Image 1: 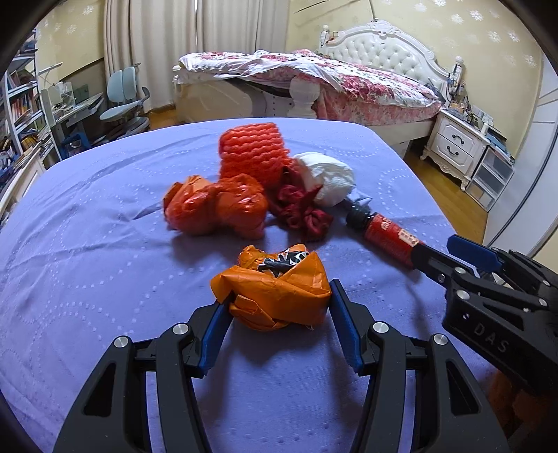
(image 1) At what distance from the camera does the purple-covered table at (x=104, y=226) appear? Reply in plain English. Looking through the camera, the purple-covered table at (x=104, y=226) is about 161mm away.
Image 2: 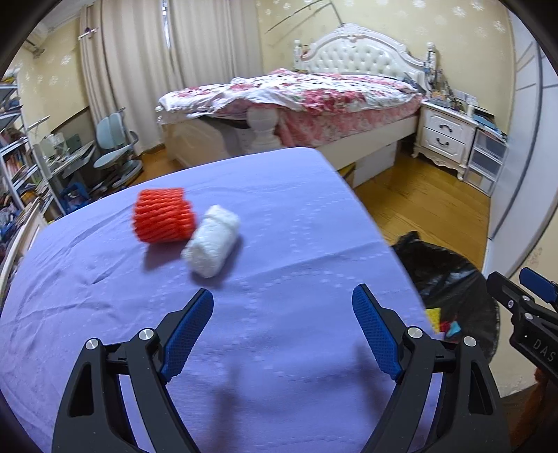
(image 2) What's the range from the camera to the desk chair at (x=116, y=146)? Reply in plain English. The depth of the desk chair at (x=116, y=146) is 1669mm.
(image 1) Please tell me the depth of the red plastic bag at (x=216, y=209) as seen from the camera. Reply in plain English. Measured from the camera, the red plastic bag at (x=216, y=209) is 139mm away.
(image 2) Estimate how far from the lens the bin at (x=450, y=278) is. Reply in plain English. The depth of the bin at (x=450, y=278) is 311mm.
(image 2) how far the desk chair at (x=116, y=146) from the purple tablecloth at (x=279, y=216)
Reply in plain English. The real-world distance between the desk chair at (x=116, y=146) and the purple tablecloth at (x=279, y=216) is approximately 2489mm.
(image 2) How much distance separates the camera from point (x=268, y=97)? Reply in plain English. The camera's distance to point (x=268, y=97) comes out to 502mm.
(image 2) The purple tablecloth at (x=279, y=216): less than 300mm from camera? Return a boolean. True
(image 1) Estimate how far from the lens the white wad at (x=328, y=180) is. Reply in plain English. Relative to the camera, the white wad at (x=328, y=180) sits at a depth of 156mm.
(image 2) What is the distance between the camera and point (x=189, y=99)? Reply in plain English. Measured from the camera, point (x=189, y=99) is 933mm away.
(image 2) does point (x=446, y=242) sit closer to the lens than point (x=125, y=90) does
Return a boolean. True
